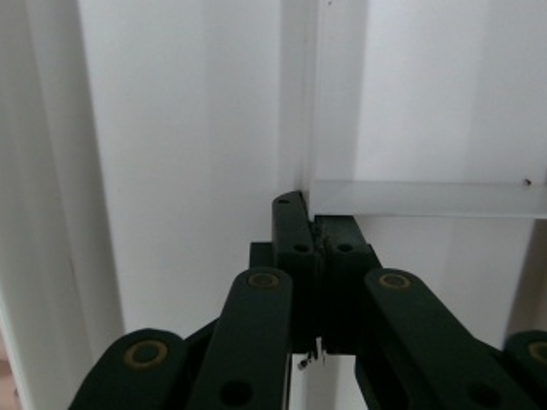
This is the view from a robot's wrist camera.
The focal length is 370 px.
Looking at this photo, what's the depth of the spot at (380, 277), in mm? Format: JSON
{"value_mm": 75}
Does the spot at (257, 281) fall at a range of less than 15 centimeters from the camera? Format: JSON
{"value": true}
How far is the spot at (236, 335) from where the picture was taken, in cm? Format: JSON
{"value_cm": 6.0}
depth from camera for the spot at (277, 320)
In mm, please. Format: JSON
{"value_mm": 63}
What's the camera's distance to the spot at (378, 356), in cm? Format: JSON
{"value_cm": 7.1}
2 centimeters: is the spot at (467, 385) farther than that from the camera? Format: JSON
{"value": true}
